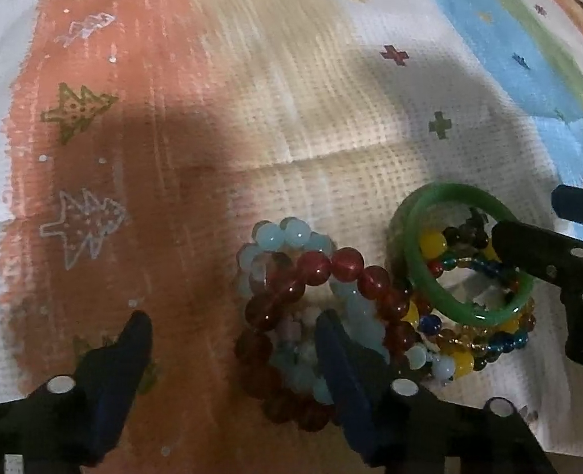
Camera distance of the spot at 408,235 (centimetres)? Roughly 15.3 centimetres.
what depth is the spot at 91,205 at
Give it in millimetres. Its depth is about 135 millimetres.
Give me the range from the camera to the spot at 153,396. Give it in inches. Around 4.5 inches.
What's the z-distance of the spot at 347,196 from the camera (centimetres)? It's roughly 15.9 centimetres from the lens.
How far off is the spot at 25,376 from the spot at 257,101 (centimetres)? Roughly 16.8 centimetres in a straight line.
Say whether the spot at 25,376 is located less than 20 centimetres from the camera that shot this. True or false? True.
